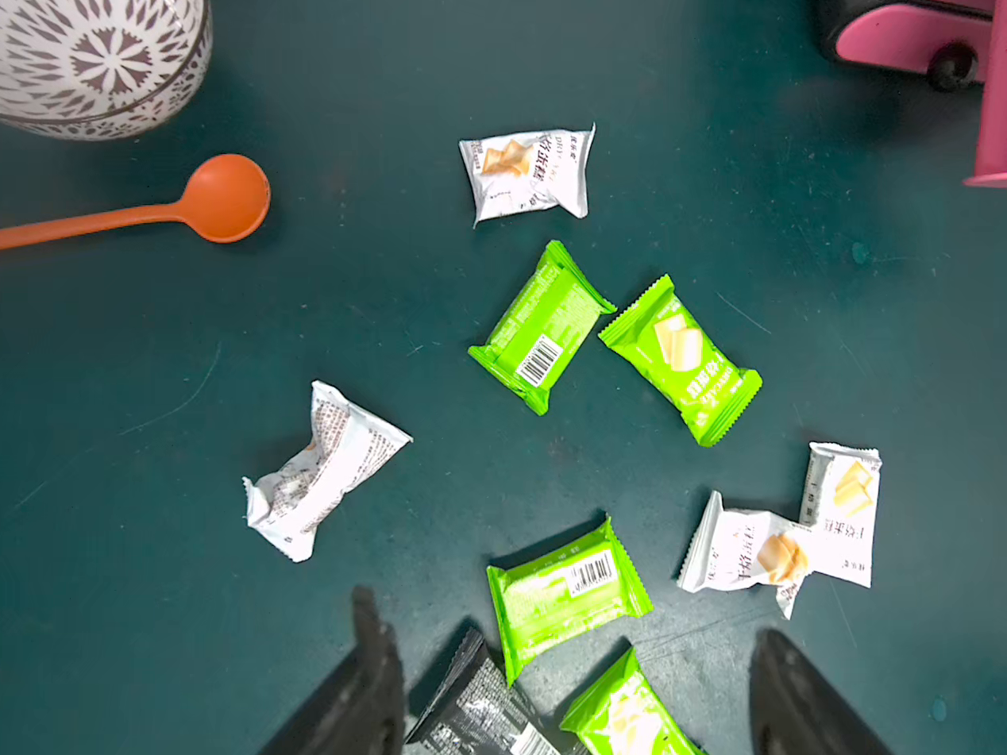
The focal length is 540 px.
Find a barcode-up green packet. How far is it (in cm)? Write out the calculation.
Position in the image: (579, 588)
Endpoints: (499, 626), (629, 560)
Span in pixels = sqrt((629 - 499)^2 + (626 - 560)^2) = 146 px
Actual span: about 7.4 cm
Distance from the camera = focal length * actual span / span in pixels = 540 * 7.4 / 146 = 27.4 cm
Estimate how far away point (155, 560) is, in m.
0.248
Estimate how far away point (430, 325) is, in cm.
29.4
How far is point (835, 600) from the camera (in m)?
0.331
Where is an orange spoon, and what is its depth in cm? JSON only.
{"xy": [224, 205], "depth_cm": 26.4}
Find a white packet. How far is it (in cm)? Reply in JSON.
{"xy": [356, 440], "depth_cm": 25.1}
